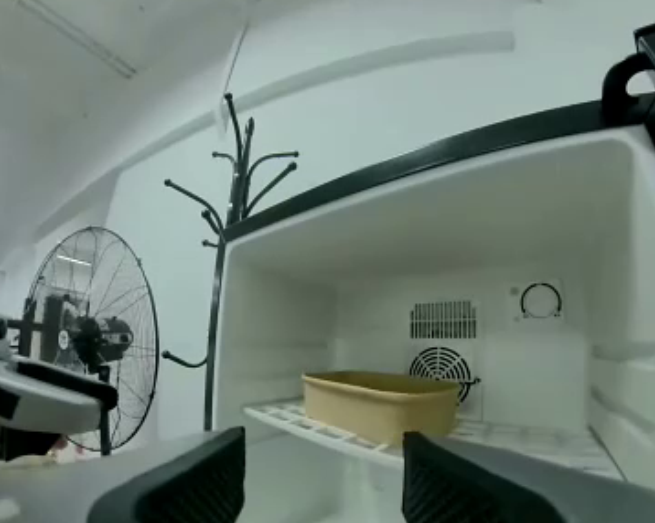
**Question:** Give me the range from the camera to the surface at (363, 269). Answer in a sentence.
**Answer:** The surface at (363, 269) sits 14.3 inches from the camera.

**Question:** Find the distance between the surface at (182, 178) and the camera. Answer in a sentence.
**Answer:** The surface at (182, 178) appears at a camera distance of 48.6 inches.

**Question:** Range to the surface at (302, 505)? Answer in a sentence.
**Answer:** The camera is separated from the surface at (302, 505) by 12.4 inches.

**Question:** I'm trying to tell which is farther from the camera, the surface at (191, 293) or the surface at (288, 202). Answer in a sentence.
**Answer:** Given the surface at (191, 293) and the surface at (288, 202), the farther one from the lens is the surface at (191, 293).

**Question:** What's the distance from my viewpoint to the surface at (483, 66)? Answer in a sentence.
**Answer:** The surface at (483, 66) has a depth from the camera of 31.2 inches.

